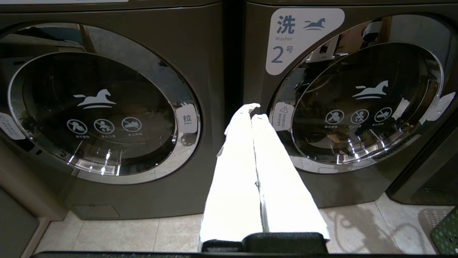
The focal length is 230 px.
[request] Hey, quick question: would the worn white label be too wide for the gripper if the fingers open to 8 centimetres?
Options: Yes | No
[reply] No
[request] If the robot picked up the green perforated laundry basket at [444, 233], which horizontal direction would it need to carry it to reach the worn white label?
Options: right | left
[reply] left
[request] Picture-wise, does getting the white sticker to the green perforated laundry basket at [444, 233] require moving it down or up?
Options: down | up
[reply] down
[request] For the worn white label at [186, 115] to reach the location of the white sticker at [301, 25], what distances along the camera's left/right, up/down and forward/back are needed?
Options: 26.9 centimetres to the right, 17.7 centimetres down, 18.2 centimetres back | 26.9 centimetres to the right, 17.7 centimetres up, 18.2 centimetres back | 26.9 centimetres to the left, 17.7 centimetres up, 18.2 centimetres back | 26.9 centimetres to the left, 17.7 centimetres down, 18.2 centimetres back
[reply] 26.9 centimetres to the right, 17.7 centimetres up, 18.2 centimetres back
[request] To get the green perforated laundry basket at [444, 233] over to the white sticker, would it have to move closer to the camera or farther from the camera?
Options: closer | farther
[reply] closer
